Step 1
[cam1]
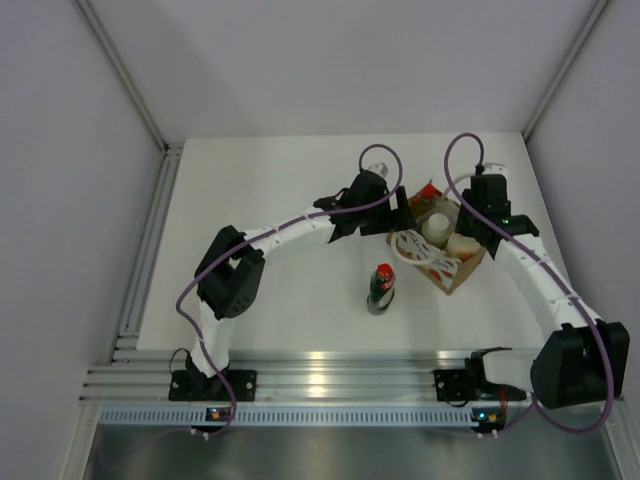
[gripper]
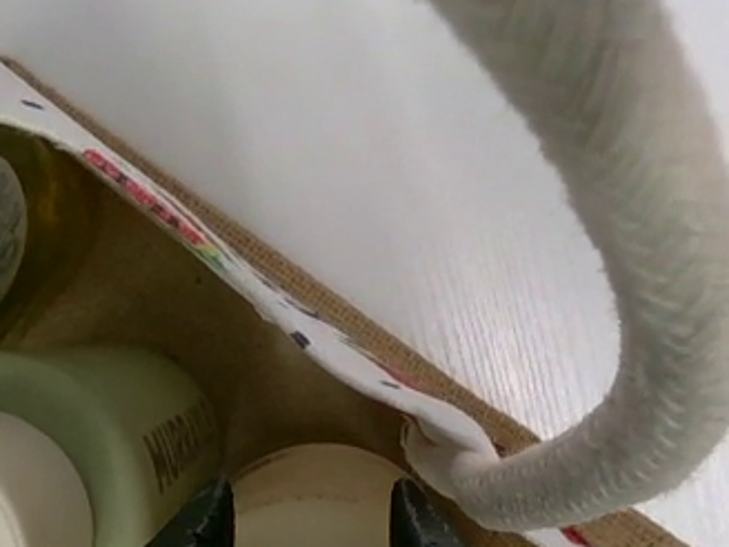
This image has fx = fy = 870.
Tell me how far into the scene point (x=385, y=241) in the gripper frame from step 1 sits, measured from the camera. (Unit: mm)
290mm.
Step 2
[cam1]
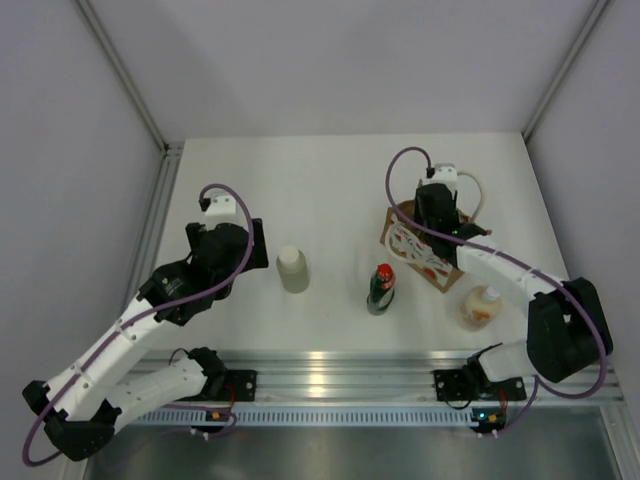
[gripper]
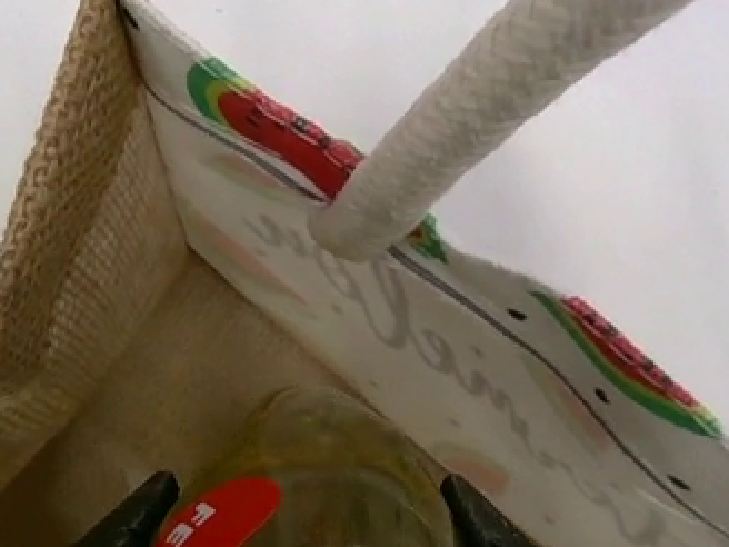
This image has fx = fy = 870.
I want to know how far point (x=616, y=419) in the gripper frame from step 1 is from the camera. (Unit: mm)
77mm.
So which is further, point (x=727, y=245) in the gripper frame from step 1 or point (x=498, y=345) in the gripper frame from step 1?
Point (x=498, y=345) in the gripper frame from step 1.
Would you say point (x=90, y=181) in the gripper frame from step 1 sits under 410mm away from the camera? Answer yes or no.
Yes.
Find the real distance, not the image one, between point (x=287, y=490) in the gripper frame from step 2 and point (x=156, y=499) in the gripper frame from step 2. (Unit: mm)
31mm.
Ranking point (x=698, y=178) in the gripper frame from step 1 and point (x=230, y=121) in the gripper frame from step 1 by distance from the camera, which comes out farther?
Point (x=230, y=121) in the gripper frame from step 1.
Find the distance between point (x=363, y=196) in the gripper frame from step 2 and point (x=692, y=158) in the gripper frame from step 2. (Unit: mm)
211mm.
